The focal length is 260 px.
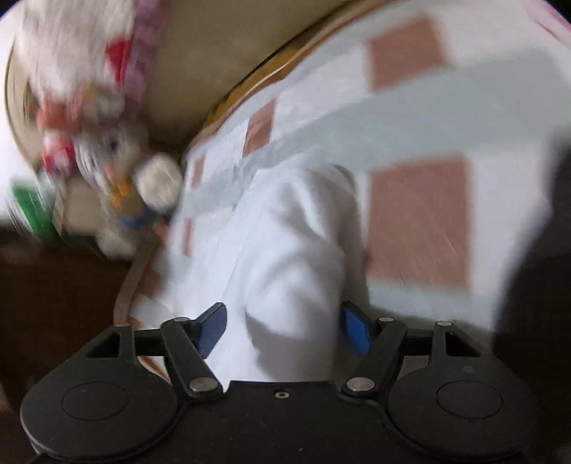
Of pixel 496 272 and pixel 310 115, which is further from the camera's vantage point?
pixel 310 115

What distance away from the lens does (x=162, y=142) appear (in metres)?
0.667

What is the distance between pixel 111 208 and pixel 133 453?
0.683 metres

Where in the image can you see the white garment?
(286, 250)

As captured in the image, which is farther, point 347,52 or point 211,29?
point 211,29

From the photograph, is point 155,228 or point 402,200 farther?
point 155,228

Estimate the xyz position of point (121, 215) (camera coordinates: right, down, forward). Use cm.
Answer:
(-39.1, -8.1, 56.9)

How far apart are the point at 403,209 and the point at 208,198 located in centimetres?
35.2

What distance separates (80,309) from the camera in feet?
1.732

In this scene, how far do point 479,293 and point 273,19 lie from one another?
36.0 centimetres

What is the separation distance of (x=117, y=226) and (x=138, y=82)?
1.227 feet

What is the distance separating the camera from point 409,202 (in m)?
0.138

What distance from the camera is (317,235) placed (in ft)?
0.454

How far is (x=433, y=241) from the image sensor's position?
122 mm

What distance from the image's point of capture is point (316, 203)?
14.6 cm

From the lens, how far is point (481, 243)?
0.316 feet

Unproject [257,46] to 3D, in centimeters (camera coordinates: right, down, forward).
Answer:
(-3.4, -29.5, 30.5)

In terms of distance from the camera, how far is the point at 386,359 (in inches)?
2.64
